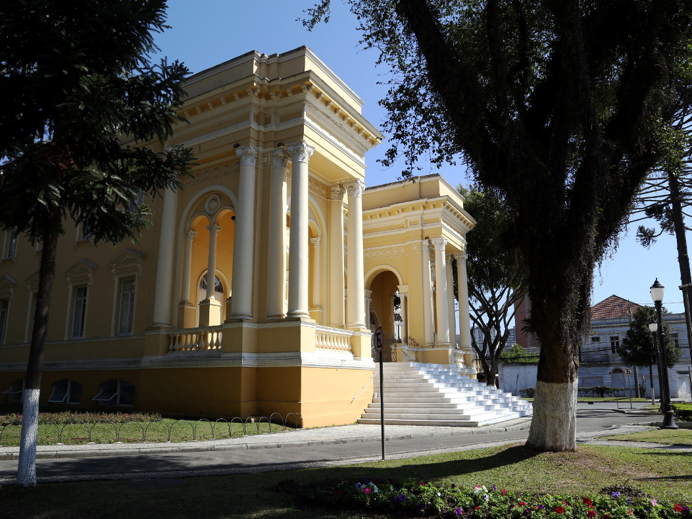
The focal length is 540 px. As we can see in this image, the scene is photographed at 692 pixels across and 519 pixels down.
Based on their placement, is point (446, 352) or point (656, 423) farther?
point (446, 352)

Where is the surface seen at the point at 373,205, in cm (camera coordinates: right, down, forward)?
(145, -279, 2793)

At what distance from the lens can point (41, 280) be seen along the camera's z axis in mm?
7202

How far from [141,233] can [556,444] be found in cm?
1487

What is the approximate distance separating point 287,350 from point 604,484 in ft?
32.9

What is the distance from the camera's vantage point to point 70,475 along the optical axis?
7.58 metres

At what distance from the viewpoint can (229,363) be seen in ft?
50.4

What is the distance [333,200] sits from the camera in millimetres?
20450

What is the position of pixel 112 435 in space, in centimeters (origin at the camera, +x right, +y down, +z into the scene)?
(-503, 379, 1181)

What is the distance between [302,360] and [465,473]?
26.7ft

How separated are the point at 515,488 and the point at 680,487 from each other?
6.39ft

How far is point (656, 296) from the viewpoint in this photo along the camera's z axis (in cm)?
1526

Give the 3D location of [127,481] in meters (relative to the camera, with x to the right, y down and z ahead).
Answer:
(-2.83, 2.88, 7.10)

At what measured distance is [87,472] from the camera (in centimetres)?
786

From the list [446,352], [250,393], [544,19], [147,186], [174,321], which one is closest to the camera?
[147,186]

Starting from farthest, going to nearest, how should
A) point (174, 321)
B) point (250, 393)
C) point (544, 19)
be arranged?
point (174, 321), point (250, 393), point (544, 19)

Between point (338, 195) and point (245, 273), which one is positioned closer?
point (245, 273)

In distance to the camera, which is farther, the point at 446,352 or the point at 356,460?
the point at 446,352

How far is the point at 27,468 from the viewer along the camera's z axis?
253 inches

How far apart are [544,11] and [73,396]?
67.7 ft

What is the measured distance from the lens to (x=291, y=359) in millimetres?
14973

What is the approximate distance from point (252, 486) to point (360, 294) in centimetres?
1164

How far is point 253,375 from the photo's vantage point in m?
15.4
